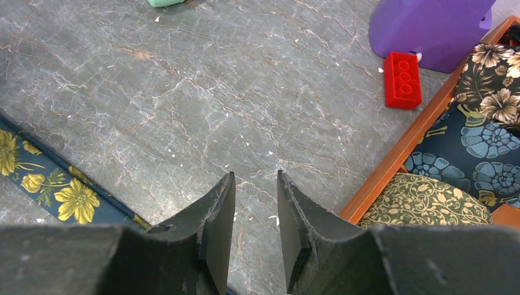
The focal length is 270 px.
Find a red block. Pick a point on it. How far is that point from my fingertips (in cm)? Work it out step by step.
Where the fingertips would meet: at (255, 178), depth ≈ 15.0 cm
Red block: at (403, 95), depth ≈ 29.2 cm
Forward = object depth - fingertip depth = 29.2 - 15.0 = 14.2 cm
Right of the fingertips ≈ 16.3 cm
Down from the fingertips ≈ -7.5 cm
Straight-line distance = √(forward² + right² + down²) = √(14.2² + 16.3² + (-7.5)²) = 22.9 cm
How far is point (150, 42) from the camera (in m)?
0.320
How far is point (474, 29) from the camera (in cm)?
27.7
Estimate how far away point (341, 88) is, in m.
0.315
